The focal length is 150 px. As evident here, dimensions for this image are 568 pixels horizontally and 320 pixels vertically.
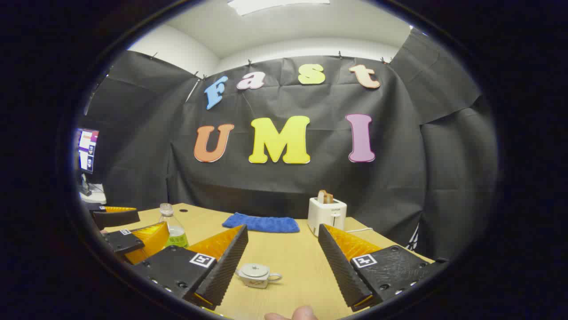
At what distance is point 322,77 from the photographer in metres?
0.846

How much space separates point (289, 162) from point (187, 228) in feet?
2.131

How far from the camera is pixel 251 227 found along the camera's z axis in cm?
56.2

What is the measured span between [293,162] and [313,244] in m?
0.491

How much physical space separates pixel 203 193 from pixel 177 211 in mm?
252

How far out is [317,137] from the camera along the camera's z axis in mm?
769

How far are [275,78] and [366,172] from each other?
99.6 centimetres

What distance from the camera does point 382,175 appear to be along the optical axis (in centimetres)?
64.4

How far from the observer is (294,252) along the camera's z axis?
0.386m

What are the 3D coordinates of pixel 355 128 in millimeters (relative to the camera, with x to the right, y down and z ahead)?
(385, -219, 692)

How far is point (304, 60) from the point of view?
3.010 feet

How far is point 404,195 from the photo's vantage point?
57.0 centimetres

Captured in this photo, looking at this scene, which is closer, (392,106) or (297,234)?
(297,234)

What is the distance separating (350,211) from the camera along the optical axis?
27.85 inches

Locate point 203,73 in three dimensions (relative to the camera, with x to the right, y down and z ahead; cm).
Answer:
(-96.8, -121.8, 112.4)

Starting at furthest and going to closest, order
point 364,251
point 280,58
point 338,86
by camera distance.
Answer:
point 280,58
point 338,86
point 364,251

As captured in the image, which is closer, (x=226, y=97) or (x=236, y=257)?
(x=236, y=257)

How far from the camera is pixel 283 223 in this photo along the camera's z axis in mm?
643

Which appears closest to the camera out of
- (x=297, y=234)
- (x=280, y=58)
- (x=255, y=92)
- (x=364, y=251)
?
(x=364, y=251)

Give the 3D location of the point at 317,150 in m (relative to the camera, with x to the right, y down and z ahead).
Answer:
(0.176, -0.080, 0.760)

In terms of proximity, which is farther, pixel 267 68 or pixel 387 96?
pixel 267 68

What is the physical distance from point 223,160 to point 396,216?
1132mm

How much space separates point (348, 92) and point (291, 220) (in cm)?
95.1
